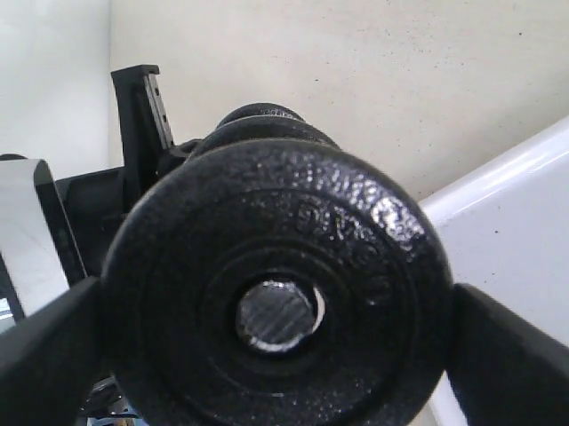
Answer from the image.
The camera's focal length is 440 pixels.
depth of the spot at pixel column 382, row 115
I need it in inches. The camera is 13.6 in from the spot at pixel column 382, row 115.
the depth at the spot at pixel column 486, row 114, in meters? 0.282 m.
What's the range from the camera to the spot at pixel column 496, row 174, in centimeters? Estimated at 26.5 cm.
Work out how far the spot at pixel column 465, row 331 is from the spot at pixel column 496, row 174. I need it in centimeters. Approximately 20.1 cm.
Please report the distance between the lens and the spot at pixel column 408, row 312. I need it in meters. The spot at pixel column 408, row 312 sits about 0.097 m away.
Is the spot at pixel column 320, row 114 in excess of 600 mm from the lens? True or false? false
